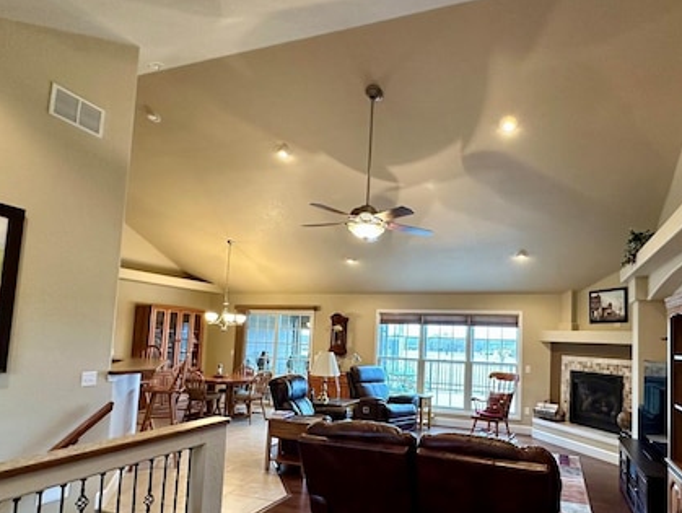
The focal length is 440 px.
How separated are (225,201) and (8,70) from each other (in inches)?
141

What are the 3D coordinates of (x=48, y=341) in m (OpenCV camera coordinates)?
(-2.02, 0.63, 3.45)

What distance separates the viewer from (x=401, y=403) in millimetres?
6909

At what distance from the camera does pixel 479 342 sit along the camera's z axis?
25.7 feet

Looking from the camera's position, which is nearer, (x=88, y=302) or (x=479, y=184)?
(x=88, y=302)

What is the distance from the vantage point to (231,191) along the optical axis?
6.62 meters

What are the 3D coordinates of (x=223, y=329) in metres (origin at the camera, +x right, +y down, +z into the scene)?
(-2.51, 1.70, 10.27)

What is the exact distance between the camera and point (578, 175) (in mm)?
4771

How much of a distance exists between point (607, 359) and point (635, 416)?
1.88 meters

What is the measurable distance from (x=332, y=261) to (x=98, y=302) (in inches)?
181

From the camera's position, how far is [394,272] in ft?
26.1

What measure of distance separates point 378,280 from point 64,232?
18.2 feet

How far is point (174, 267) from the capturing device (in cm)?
973

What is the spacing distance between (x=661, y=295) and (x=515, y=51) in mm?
3031

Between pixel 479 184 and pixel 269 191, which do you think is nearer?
pixel 479 184

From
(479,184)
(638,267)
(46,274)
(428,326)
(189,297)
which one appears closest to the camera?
(46,274)

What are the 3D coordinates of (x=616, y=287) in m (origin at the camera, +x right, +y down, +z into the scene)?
(4.32, 0.48, 6.31)

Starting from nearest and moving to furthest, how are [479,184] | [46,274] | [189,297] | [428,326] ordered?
[46,274] → [479,184] → [428,326] → [189,297]

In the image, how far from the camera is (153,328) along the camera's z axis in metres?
8.84

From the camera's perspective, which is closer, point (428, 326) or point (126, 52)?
point (126, 52)

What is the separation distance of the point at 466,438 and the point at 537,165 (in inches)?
143

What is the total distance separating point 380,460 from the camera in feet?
7.68

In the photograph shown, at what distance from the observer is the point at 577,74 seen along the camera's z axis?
377 centimetres
